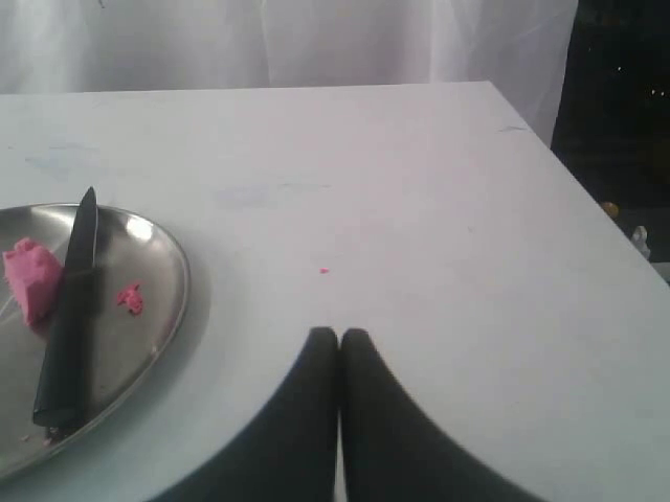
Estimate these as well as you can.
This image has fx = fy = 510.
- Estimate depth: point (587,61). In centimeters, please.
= 254.9
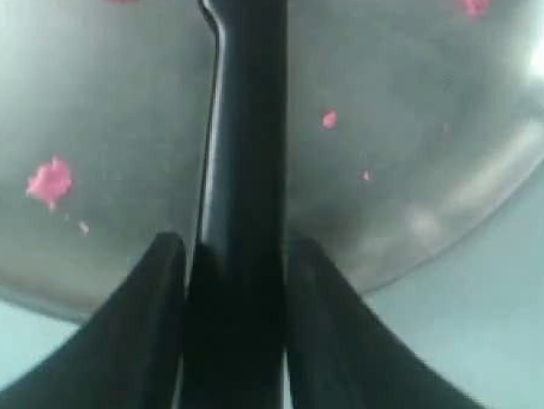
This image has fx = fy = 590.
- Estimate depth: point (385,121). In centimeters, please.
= 17.8
